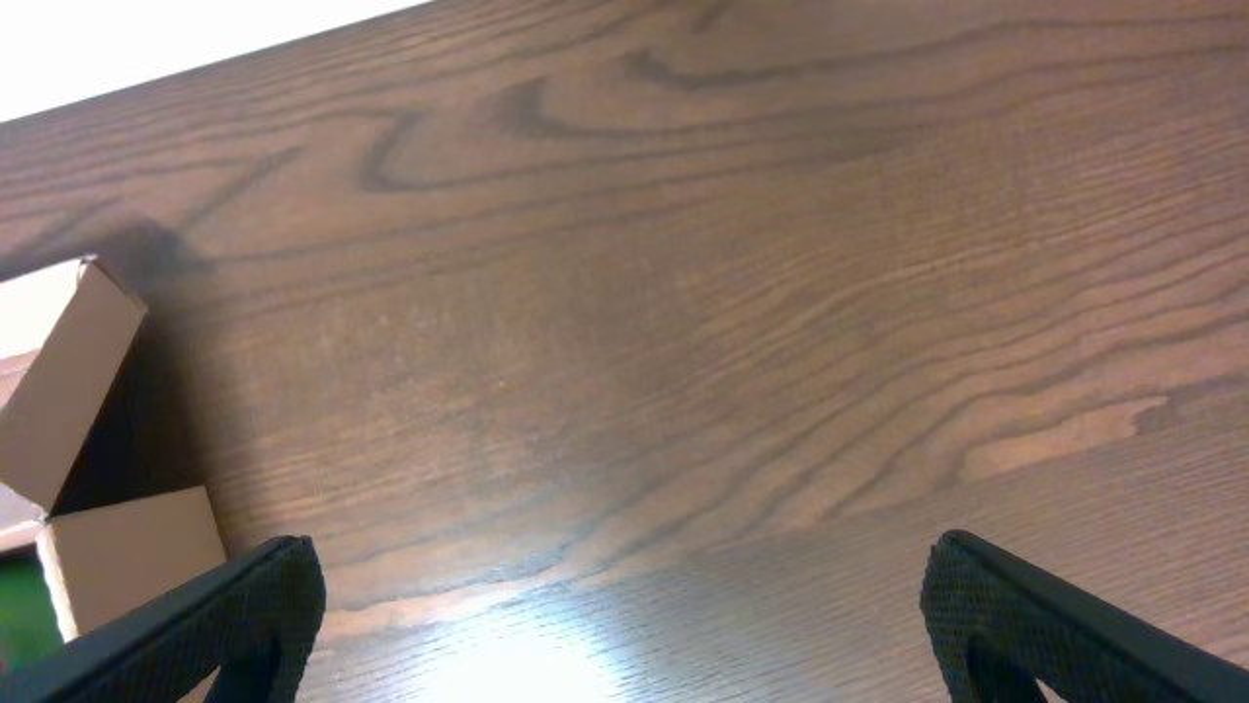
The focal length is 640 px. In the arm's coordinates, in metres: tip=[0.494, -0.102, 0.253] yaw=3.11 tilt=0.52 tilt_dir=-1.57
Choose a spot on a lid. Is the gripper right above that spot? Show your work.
Lid: at (71, 315)
Going straight down, the gripper lands at: (631, 455)
Error right in the image ≈ -0.271 m
Error up in the image ≈ 0.069 m
Image right, in the arm's axes = (cos(yaw), sin(yaw)) = (cos(3.11), sin(3.11)) = (-1.000, 0.032)
Image up, in the arm's axes = (-sin(yaw), cos(yaw)) = (-0.032, -1.000)
Move = error right × image right + error up × image up = -0.271 × (-1.000, 0.032) + 0.069 × (-0.032, -1.000) = (0.269, -0.078) m
Goal = tip + move = (0.494, -0.102) + (0.269, -0.078) = (0.763, -0.180) m
Distance to move = √(0.269² + (-0.078)²) = 0.280 m
Lined up (within 0.02 m)? 0.280 ≥ 0.02, so no
